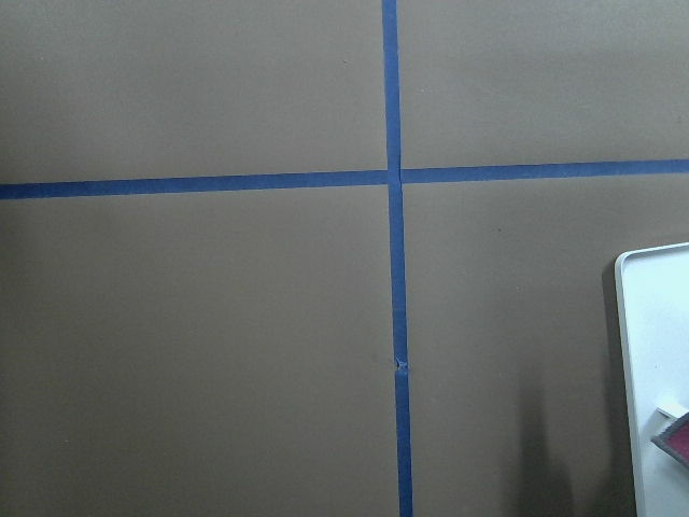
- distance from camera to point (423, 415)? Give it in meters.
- The camera sees point (423, 415) at a depth of 0.358 meters.
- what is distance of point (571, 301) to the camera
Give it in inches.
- In camera coordinates, point (571, 301) has a depth of 14.1 inches.
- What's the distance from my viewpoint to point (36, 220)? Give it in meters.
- Seen from the camera, point (36, 220) lies at a depth of 0.333 meters.
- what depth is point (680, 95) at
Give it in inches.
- From where the picture was taken, point (680, 95) is about 13.8 inches away.
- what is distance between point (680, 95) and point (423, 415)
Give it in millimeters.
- A string stretched from point (680, 95) to point (423, 415) would measure 290 millimeters.
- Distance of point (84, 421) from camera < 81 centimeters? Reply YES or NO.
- YES
